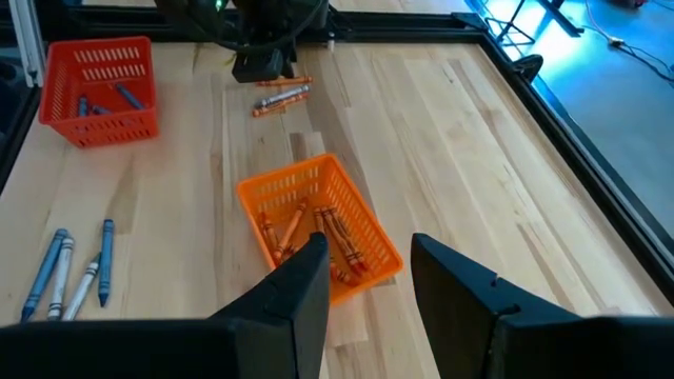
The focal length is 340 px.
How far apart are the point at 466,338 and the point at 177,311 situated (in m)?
0.32

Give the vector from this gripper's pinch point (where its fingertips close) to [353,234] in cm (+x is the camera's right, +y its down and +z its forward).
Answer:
(0.0, 3.1, 26.8)

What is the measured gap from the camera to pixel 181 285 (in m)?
0.33

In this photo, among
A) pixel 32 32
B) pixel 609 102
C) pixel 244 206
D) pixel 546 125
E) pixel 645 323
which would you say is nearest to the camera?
pixel 645 323

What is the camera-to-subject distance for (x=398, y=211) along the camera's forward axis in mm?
422

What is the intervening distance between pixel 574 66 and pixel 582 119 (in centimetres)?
59.1

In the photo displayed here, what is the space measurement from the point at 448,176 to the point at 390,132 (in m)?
0.11

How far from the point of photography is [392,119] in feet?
1.70

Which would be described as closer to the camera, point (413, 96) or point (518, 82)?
point (413, 96)

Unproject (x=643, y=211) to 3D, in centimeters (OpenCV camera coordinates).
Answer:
(149.8, 10.8, 168.4)

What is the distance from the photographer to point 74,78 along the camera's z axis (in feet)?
1.48

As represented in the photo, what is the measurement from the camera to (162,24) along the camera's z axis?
55.3 centimetres

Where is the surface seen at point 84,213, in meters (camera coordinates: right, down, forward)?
(-0.279, 0.026, 0.363)

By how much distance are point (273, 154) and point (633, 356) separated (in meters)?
0.43

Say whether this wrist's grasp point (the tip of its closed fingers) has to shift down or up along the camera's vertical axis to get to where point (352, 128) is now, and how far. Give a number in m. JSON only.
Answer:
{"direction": "up", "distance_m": 0.106}

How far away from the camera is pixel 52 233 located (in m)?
0.35

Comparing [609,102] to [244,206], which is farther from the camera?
[609,102]

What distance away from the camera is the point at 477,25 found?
0.69 metres

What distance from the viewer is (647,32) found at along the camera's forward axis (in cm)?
282.4

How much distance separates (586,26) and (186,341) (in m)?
3.63

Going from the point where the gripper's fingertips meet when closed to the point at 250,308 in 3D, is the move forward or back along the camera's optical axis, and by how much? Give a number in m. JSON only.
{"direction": "back", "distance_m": 0.049}

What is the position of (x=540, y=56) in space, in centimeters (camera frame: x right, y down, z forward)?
(35.4, -23.9, 60.8)

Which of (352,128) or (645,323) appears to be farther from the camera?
(352,128)

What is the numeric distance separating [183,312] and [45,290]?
5.05 inches

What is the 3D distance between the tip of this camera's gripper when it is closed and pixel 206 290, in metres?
0.28

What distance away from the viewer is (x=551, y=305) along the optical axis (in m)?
0.06

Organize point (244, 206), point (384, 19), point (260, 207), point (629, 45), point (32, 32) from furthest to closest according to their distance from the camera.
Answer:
point (629, 45) → point (384, 19) → point (32, 32) → point (260, 207) → point (244, 206)
